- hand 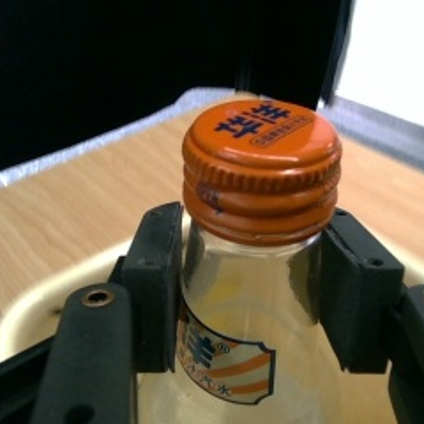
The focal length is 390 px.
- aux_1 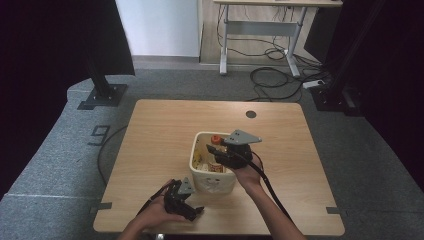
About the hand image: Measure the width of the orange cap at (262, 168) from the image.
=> About 3.0 cm
